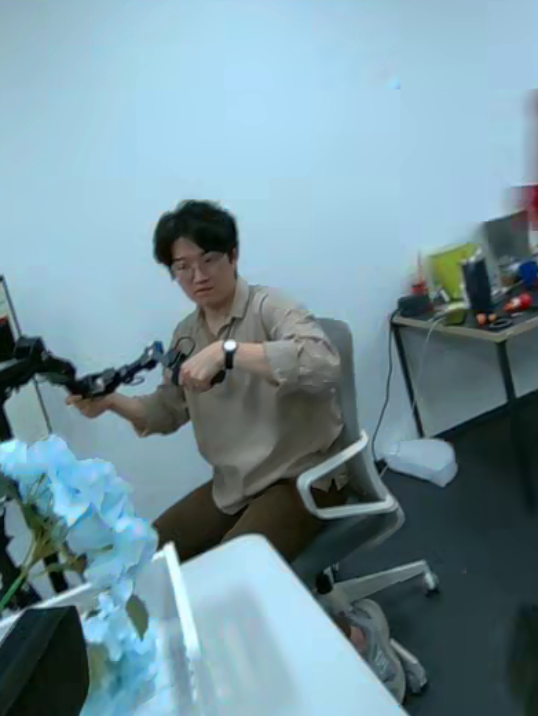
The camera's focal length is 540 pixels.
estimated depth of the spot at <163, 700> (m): 0.69
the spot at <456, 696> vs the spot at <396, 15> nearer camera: spot at <456, 696>
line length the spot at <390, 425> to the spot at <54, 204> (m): 1.73
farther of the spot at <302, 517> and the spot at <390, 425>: spot at <390, 425>
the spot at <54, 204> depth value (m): 1.98
